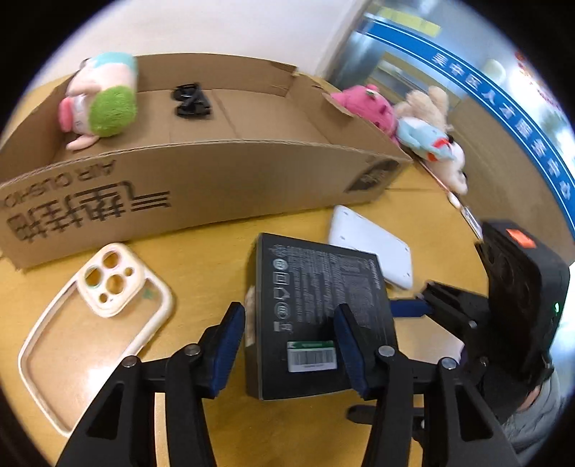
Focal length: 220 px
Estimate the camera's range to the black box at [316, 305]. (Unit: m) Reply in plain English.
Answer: In camera coordinates, the black box at [316, 305] has a depth of 0.120 metres.
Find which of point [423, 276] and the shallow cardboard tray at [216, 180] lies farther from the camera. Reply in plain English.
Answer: When point [423, 276] and the shallow cardboard tray at [216, 180] are compared by camera distance, the farther is point [423, 276].
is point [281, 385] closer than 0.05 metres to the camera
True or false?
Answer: false
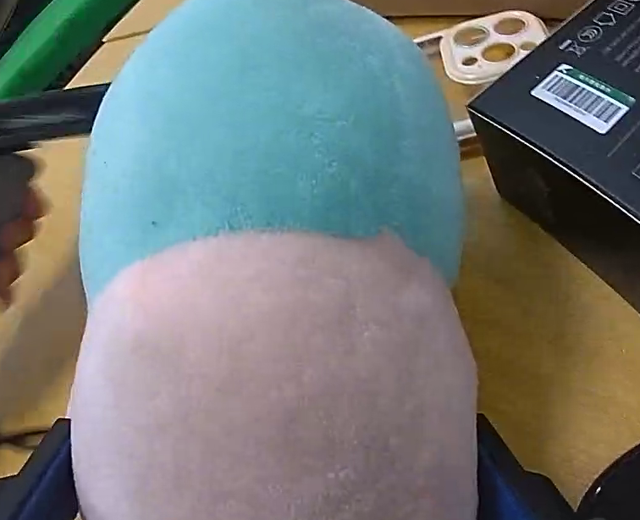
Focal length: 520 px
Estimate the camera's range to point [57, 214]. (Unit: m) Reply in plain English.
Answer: In camera coordinates, point [57, 214] has a depth of 0.350 metres.
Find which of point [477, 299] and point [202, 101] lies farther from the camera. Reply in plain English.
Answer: When point [477, 299] and point [202, 101] are compared by camera distance, the farther is point [477, 299].
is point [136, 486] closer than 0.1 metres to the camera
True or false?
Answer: true
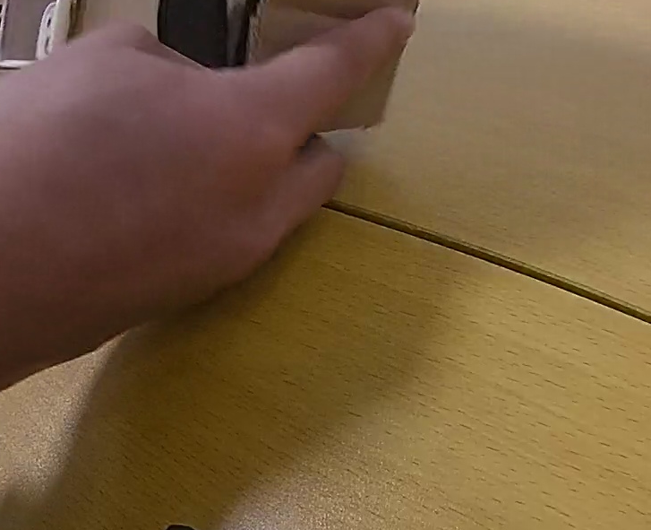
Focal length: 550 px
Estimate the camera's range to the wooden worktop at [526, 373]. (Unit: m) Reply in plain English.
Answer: In camera coordinates, the wooden worktop at [526, 373] has a depth of 0.130 metres.
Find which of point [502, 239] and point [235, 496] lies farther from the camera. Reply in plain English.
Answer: When point [502, 239] and point [235, 496] are compared by camera distance, the farther is point [502, 239].
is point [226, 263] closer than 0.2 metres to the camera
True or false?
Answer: true
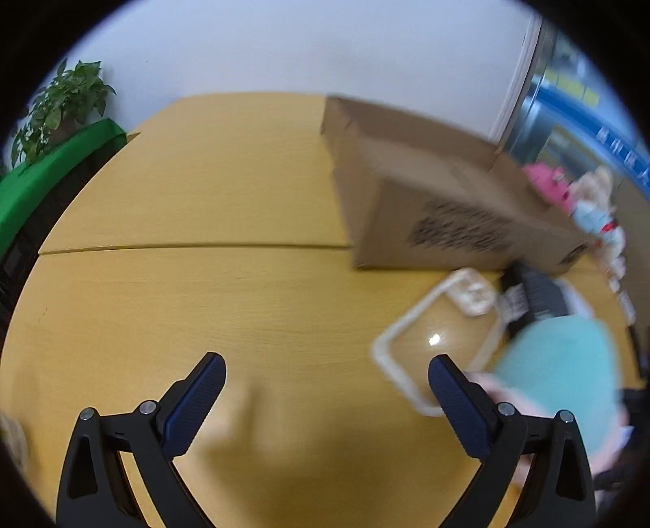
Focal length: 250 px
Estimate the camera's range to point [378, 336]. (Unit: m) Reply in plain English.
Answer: In camera coordinates, point [378, 336] has a depth of 0.186 metres.
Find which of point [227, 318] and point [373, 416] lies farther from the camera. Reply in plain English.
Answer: When point [227, 318] and point [373, 416] are compared by camera distance, the farther is point [227, 318].
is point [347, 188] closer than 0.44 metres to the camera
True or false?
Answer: true
